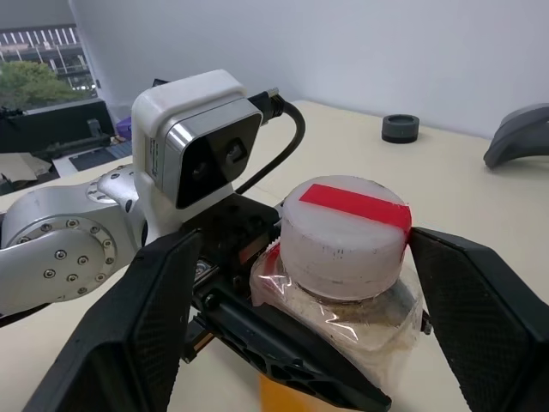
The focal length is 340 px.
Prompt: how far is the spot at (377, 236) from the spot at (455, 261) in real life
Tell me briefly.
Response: Just about 0.021 m.

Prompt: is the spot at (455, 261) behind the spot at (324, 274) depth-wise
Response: no

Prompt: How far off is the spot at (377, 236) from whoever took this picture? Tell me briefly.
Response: About 0.093 m.

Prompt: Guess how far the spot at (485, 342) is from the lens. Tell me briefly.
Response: 0.067 m or so.

